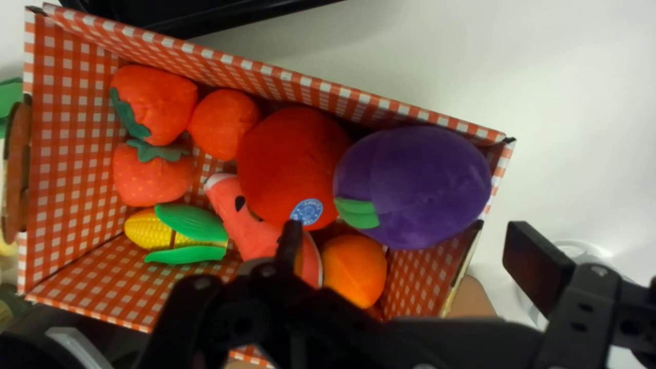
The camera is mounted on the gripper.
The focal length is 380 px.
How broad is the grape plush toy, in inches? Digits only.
3.2

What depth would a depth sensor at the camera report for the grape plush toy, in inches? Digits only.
7.0

